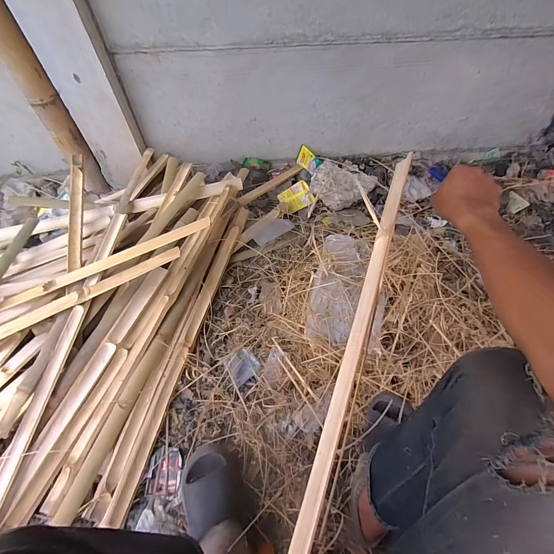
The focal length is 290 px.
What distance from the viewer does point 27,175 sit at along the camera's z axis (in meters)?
1.13

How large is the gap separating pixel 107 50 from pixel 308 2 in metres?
0.59

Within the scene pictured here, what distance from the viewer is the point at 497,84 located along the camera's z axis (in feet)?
3.28

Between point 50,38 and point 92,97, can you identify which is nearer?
point 50,38

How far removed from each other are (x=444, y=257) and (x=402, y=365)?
1.408ft

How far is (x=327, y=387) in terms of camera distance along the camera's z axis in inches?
28.13

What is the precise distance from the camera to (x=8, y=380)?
732mm

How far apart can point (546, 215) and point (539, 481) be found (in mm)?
1180

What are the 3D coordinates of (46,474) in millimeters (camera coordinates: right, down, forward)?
(-494, 423, 631)

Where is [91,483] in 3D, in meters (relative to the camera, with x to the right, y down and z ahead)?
(-0.396, 0.441, 0.629)

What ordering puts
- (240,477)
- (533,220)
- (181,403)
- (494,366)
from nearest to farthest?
(494,366)
(240,477)
(181,403)
(533,220)

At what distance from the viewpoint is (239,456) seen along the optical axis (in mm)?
684

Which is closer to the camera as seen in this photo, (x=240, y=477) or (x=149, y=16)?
(x=240, y=477)

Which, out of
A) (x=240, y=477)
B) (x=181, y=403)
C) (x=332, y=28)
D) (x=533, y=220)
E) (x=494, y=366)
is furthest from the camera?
(x=533, y=220)

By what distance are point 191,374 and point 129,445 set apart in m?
0.20

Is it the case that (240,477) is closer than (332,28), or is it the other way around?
(240,477)

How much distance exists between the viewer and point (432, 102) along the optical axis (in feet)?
3.40

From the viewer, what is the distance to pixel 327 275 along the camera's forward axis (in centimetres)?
83.2

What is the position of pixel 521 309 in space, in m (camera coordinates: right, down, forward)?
(0.260, 0.034, 0.314)

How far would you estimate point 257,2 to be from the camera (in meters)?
0.79

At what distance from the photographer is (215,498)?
609 millimetres

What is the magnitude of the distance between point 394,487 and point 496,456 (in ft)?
0.84

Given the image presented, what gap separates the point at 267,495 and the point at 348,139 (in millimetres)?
1164
